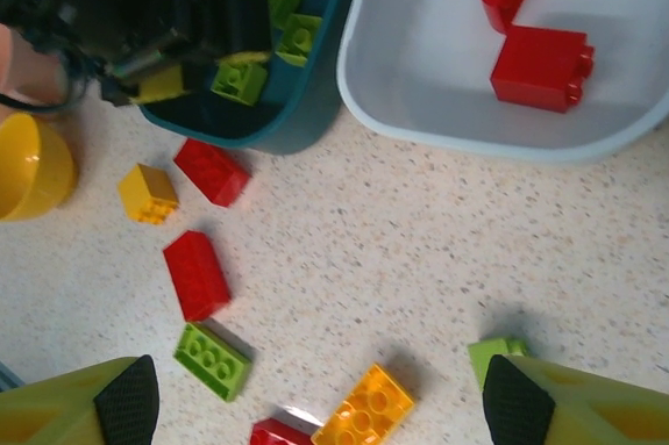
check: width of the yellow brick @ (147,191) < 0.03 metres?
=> Nope.
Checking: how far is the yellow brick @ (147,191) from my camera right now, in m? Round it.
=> Around 0.37 metres.
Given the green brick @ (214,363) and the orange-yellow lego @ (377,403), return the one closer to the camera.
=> The orange-yellow lego.
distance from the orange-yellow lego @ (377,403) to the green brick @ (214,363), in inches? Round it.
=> Around 5 inches.
